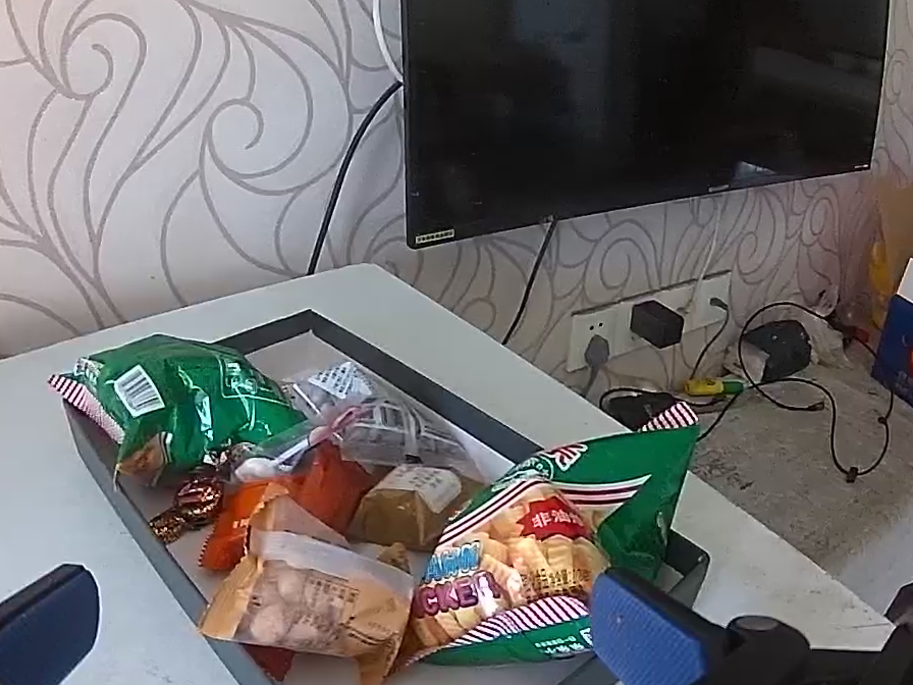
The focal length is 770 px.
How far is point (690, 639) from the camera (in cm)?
10.2
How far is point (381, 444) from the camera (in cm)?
36.8
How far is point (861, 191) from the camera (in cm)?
118.5
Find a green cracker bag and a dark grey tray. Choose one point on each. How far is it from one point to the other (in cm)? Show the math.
Green cracker bag: at (174, 403), depth ≈ 36.1 cm
Dark grey tray: at (684, 573), depth ≈ 29.5 cm
Gap in the image plane ≈ 23.6 cm
Depth gap = 36.1 − 29.5 = 6.6 cm
Total distance = √(gap in the image plane² + depth gap²) = √(23.6² + 6.6²) = 24.5 cm
